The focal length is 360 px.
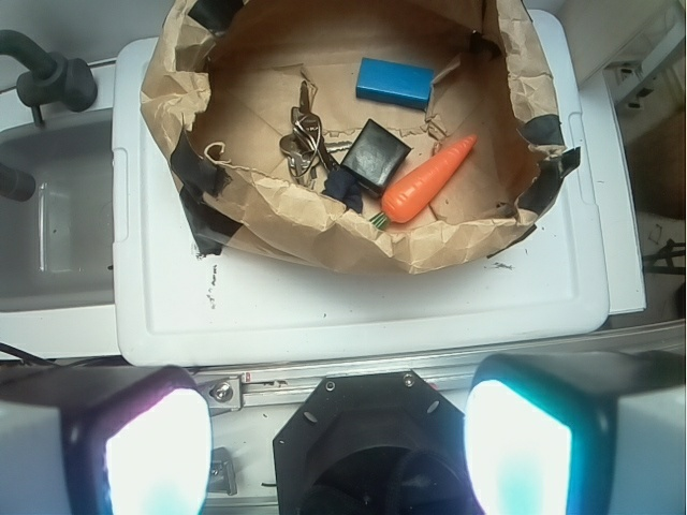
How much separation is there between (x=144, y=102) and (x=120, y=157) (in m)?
0.131

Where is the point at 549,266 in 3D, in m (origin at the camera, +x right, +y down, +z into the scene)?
(0.194, 0.003, 0.300)

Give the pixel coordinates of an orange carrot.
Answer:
(428, 181)

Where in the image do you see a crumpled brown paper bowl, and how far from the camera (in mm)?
(312, 231), 189 mm

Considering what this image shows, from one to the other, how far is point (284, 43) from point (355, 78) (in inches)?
2.76

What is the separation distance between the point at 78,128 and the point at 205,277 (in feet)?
0.756

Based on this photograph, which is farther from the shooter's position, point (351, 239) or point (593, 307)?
point (593, 307)

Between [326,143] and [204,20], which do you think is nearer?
[204,20]

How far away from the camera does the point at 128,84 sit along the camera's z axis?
32.9 centimetres

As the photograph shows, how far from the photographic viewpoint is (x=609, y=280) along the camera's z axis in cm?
30.1

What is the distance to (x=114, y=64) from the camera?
1.136 ft

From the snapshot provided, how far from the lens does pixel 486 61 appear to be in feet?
0.923

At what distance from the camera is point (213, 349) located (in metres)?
0.300

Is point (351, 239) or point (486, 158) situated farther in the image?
point (486, 158)

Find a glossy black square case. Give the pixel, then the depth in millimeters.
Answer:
[375, 155], 281 millimeters

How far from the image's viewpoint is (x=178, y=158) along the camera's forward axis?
187 millimetres

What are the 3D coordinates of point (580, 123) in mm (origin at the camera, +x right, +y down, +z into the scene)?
(235, -129, 310)

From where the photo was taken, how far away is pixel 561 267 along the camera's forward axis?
0.300m

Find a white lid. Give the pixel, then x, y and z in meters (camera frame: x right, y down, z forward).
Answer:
(354, 310), at (0.024, 0.040, 0.299)

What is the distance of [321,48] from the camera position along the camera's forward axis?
1.001ft

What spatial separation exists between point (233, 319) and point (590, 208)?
332mm

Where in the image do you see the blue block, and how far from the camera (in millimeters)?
[395, 81], 292 millimeters
